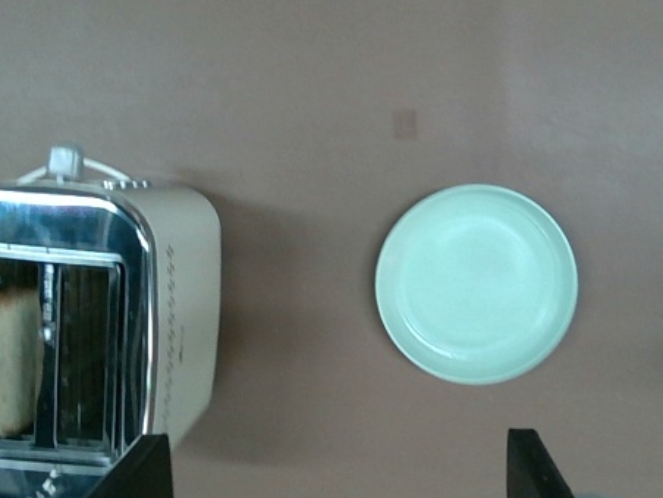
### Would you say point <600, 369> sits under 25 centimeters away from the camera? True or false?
false

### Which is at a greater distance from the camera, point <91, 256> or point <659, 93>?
point <659, 93>

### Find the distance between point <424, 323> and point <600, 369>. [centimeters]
19.2 centimeters

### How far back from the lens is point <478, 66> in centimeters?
54.9 centimeters

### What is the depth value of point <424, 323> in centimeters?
57.9 centimeters

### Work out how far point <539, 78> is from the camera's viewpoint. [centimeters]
54.5 centimeters

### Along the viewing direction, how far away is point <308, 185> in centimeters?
58.1 centimeters

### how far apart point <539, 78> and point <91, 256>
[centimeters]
43.4 centimeters

